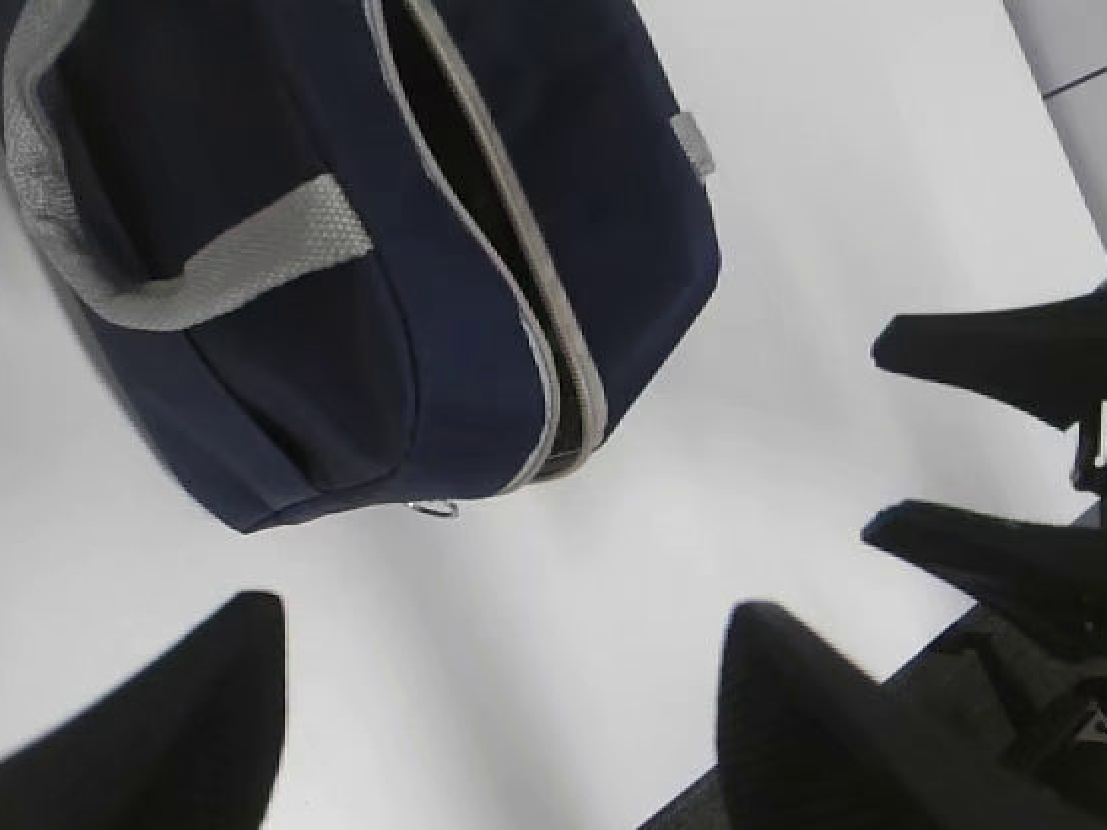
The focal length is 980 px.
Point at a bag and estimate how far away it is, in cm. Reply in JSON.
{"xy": [383, 250], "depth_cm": 21.0}
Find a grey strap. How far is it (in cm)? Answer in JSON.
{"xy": [308, 230], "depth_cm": 20.9}
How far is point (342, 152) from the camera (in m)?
0.209
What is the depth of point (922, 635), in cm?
55.5
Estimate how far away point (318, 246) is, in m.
0.208
